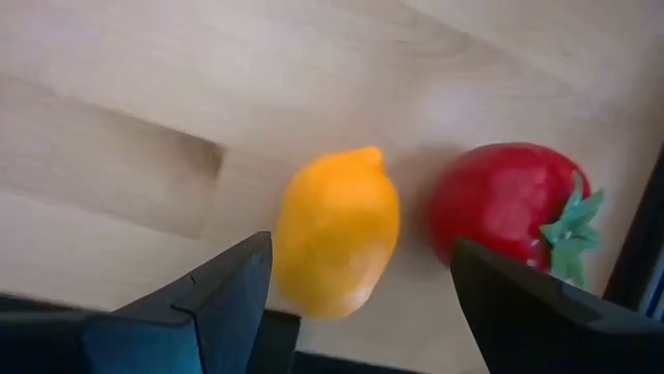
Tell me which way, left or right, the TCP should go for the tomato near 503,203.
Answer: right
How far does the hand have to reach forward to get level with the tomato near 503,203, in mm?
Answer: 26 mm
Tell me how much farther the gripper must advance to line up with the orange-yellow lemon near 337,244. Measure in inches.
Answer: 0.7 in
